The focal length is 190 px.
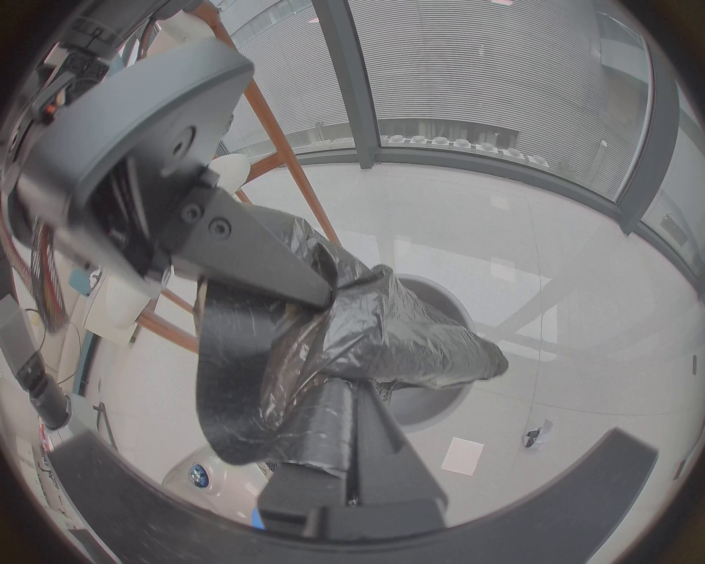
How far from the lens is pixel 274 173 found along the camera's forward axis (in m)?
1.16

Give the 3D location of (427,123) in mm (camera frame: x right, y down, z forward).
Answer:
(356, -740, 668)

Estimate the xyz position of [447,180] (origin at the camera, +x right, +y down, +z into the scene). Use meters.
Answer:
(0.417, -0.446, 0.699)

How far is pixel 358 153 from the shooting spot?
31.52 inches

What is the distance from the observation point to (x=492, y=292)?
1.430ft

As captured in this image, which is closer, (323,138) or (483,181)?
(483,181)

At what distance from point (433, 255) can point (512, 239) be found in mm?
288

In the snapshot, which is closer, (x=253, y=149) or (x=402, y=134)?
(x=402, y=134)

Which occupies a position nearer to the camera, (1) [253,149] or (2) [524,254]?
(2) [524,254]

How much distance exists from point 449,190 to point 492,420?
0.78 metres

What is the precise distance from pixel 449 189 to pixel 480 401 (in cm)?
74.0

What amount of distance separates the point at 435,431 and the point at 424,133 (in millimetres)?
1125

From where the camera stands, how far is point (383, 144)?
0.84m

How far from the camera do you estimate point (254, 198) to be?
104.3 cm

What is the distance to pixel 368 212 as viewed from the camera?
70.1 cm

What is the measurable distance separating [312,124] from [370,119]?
16.35 inches

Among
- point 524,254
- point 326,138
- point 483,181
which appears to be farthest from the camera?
point 326,138

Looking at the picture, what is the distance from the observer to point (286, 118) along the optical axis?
0.90 meters

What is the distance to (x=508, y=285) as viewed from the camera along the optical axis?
43.0 centimetres

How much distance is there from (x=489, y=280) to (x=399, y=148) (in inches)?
30.90

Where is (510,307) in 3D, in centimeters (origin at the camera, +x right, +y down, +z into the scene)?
(42.1, 6.2, 40.2)

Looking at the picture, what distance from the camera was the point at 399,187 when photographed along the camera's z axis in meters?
0.74

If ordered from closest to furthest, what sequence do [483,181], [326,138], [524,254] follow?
1. [524,254]
2. [483,181]
3. [326,138]
